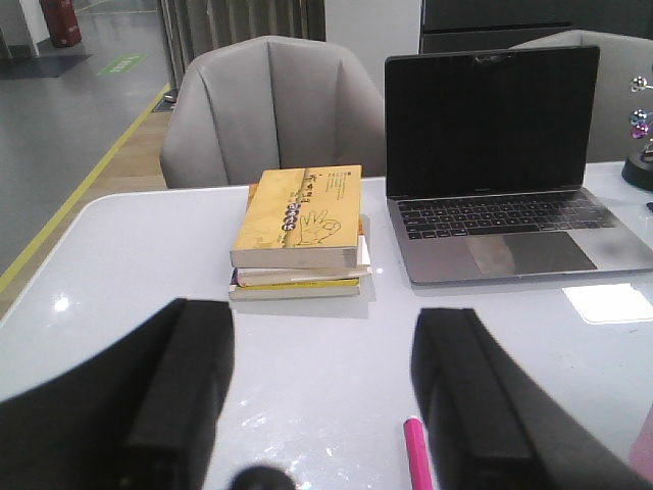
Quick one: depth of the spot at pixel 475,260?
In camera coordinates, the spot at pixel 475,260 has a depth of 61.7 cm.
Taking depth into account, what's the distance between the spot at pixel 429,374 and the spot at pixel 501,315?
Between the spot at pixel 429,374 and the spot at pixel 501,315, the distance is 48.4 cm.
Which one is less deep in the scene, the spot at pixel 429,374 or the spot at pixel 501,315?
Between the spot at pixel 501,315 and the spot at pixel 429,374, the nearer to the camera turns out to be the spot at pixel 429,374.
At what distance from the camera does the spot at pixel 82,308 appear?
The range from the camera to the spot at pixel 82,308 is 58.8 cm.
